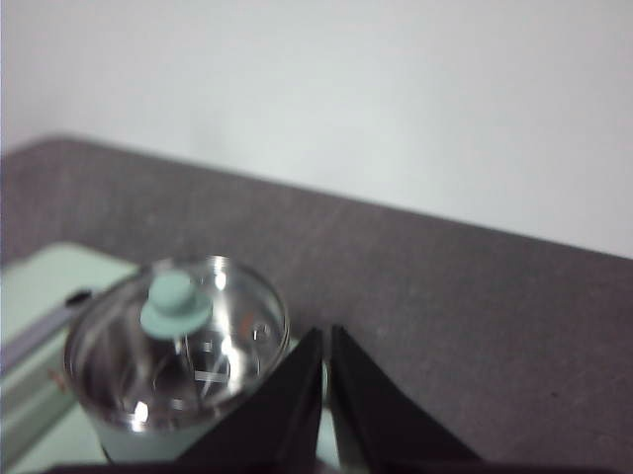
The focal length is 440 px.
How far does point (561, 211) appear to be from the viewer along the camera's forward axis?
657mm

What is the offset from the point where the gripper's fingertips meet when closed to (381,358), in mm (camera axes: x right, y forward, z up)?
(62, 374, -108)

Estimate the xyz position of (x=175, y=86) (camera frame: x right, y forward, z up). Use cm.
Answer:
(-26.9, 81.1, 27.1)

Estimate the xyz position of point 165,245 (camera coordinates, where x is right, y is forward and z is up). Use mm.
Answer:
(-235, 661, -15)

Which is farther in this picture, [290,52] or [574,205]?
[290,52]

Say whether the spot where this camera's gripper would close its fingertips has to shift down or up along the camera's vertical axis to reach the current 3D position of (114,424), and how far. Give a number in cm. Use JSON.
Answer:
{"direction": "down", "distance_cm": 8.6}

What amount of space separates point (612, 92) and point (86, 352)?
2.078ft

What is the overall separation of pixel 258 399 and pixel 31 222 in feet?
2.51

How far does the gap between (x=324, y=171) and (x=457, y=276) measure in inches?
11.92

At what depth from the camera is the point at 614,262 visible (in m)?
0.65

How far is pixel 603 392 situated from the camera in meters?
0.47

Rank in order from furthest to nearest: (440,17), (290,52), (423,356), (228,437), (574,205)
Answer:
(290,52) > (574,205) > (440,17) > (423,356) > (228,437)

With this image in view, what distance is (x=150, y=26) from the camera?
758 millimetres

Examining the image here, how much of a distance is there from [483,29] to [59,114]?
34.52 inches

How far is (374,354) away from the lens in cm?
50.4

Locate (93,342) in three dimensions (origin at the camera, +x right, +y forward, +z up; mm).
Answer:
(-175, 340, -81)

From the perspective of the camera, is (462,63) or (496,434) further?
(462,63)

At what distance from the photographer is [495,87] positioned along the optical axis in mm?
604

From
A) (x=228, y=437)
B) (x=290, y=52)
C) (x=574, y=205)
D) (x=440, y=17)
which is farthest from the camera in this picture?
(x=290, y=52)

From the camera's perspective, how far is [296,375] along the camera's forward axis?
0.09 m

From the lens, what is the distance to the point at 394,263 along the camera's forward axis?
25.10 inches

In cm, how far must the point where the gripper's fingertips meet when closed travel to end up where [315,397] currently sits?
2.5

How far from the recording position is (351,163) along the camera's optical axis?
75.6 cm

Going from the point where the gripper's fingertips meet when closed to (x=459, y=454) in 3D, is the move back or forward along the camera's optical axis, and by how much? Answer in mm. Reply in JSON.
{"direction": "back", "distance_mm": 56}

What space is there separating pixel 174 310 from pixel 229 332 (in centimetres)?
7.2

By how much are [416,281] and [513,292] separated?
12.6cm

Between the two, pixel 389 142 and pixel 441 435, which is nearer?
pixel 441 435
